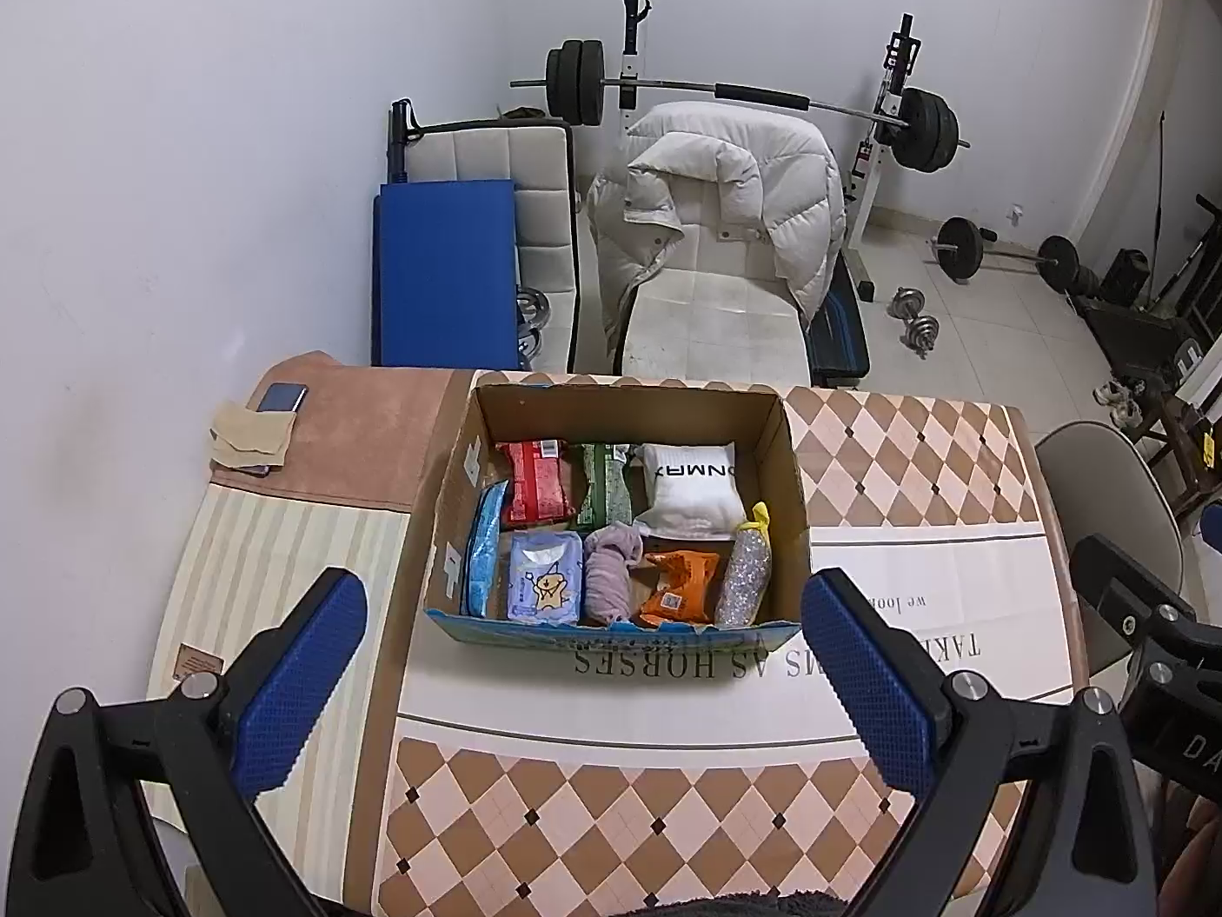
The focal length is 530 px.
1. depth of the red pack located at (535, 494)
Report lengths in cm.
The red pack located at (535, 494) sits about 55.4 centimeters away.
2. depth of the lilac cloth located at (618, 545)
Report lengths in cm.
The lilac cloth located at (618, 545) sits about 50.5 centimeters away.
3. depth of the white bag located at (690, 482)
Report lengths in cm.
The white bag located at (690, 482) sits about 52.8 centimeters away.
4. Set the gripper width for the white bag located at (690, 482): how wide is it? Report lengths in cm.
Roughly 9.3 centimeters.
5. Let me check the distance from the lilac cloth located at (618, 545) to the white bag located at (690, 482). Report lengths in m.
Roughly 0.098 meters in a straight line.
